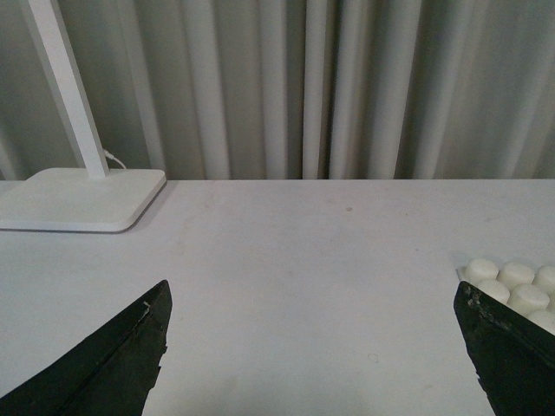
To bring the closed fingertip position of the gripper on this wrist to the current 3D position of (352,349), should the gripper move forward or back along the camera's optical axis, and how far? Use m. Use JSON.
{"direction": "forward", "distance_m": 0.197}

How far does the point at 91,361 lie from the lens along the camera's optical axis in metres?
0.068

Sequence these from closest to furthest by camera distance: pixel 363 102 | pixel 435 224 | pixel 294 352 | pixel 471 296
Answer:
pixel 471 296 < pixel 294 352 < pixel 435 224 < pixel 363 102

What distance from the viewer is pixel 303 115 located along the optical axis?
575mm

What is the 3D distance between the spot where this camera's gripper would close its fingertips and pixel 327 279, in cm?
28.2

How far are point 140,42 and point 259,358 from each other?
48.0 centimetres

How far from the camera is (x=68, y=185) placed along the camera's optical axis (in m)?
0.537

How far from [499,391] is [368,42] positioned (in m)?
0.533

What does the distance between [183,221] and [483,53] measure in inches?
20.01

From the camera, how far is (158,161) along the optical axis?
0.616m

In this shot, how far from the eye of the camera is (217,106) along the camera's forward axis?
0.563 m

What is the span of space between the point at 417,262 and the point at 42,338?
382 millimetres

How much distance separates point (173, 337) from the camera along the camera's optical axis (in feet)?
1.017

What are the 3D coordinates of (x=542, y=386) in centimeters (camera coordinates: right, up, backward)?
(5.4, -3.5, -6.9)

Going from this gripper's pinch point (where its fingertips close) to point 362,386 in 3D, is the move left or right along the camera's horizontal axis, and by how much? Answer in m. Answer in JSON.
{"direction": "right", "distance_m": 0.058}

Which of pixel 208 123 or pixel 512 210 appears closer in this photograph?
pixel 512 210

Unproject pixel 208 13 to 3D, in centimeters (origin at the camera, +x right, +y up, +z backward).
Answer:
(-9.9, 28.5, -49.0)

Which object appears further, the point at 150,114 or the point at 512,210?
the point at 150,114

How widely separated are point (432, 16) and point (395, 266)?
37.1cm

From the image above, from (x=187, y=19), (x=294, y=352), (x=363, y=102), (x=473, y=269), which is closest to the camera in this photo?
(x=294, y=352)

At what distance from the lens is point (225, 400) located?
0.260 metres

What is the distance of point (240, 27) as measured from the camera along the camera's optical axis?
1.697ft

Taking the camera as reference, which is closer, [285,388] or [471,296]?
[471,296]

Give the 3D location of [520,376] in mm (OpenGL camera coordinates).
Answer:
(53, -36, -75)

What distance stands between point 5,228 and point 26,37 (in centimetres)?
29.8

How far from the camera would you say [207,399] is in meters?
0.260

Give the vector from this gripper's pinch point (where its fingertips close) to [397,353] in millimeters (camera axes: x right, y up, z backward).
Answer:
(95, -98, -194)
